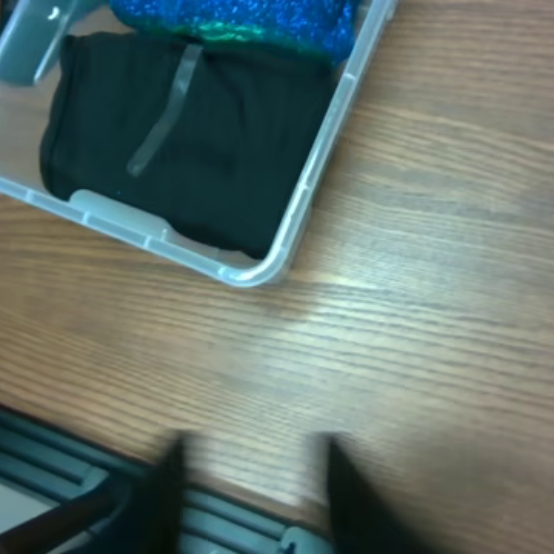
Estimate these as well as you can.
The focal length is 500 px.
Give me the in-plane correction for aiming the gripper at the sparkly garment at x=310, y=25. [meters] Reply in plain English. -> Needs 0.042 m right and 0.087 m up to point at the sparkly garment.
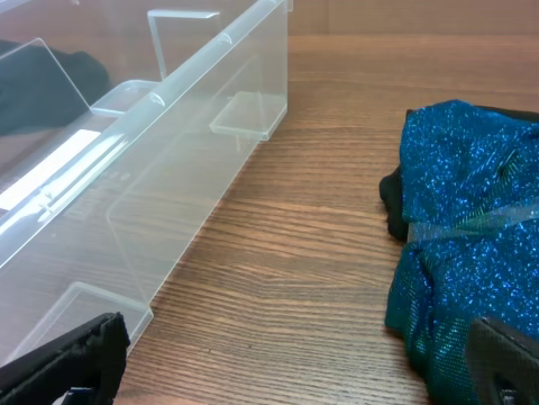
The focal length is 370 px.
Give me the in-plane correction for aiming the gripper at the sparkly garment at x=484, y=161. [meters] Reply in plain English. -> Needs 0.108 m right and 0.005 m up to point at the sparkly garment.
